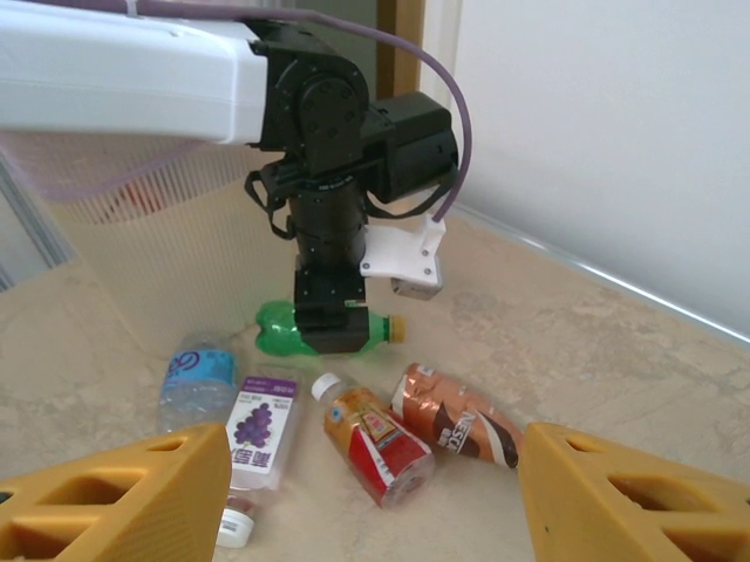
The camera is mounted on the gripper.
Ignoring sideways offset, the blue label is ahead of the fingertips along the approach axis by 0.294 metres.
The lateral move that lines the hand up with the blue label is 0.182 metres left.
